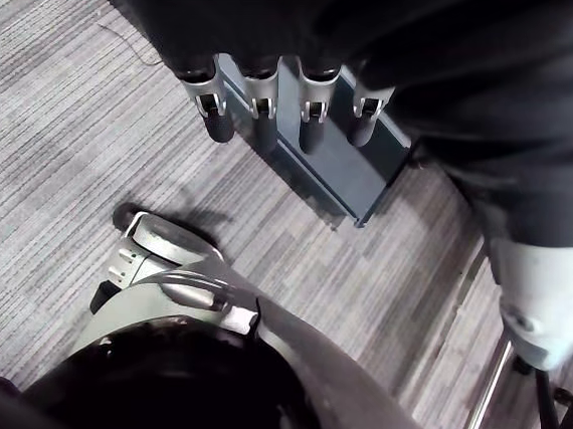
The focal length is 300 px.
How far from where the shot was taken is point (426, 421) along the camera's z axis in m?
0.807

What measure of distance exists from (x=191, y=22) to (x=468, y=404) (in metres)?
1.149

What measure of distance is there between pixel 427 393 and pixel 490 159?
966 millimetres

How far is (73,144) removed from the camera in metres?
0.553

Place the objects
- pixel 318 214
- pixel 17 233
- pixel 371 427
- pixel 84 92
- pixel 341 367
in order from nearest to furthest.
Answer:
1. pixel 371 427
2. pixel 341 367
3. pixel 17 233
4. pixel 84 92
5. pixel 318 214

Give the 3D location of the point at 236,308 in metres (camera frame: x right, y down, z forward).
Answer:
(-0.026, 0.050, 0.161)

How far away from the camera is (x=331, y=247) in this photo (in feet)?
2.402

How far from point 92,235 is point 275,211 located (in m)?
0.347

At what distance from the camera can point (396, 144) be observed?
2.067ft

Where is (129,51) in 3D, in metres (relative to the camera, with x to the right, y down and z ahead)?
(-0.295, -0.306, 0.594)

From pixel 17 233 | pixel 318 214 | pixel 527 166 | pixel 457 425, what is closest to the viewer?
pixel 527 166

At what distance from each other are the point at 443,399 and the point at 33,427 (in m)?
1.027

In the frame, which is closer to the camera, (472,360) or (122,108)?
(122,108)

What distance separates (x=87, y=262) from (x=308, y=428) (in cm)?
55.9

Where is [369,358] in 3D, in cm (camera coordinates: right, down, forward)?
(21.0, 36.2, 75.2)

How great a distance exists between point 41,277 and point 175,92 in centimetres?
40.5

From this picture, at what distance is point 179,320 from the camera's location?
15.4 cm

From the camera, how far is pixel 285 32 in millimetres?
73

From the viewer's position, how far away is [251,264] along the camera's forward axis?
657mm

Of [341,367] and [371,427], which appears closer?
[371,427]

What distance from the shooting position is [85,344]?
149mm

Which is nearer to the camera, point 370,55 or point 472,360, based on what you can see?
point 370,55

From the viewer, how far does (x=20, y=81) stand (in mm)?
529
